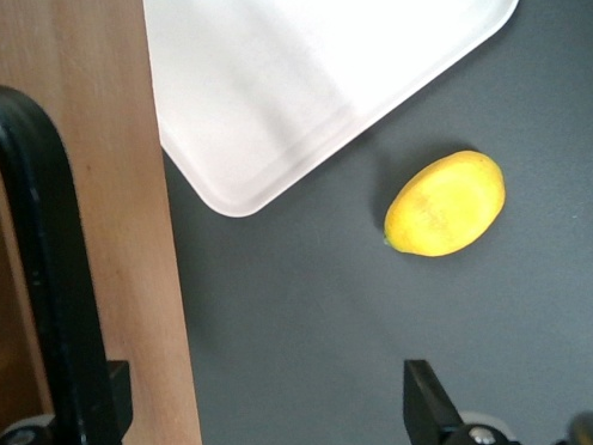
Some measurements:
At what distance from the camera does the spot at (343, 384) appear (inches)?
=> Close to 15.5 in.
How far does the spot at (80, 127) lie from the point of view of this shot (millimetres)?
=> 140 mm or so.
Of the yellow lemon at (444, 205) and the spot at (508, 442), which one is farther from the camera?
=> The yellow lemon at (444, 205), by depth.
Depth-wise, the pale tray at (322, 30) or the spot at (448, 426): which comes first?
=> I'd say the spot at (448, 426).
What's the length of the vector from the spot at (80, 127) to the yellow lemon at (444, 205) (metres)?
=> Looks like 0.217 m.
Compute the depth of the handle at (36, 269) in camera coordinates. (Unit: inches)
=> 3.3 in or so.
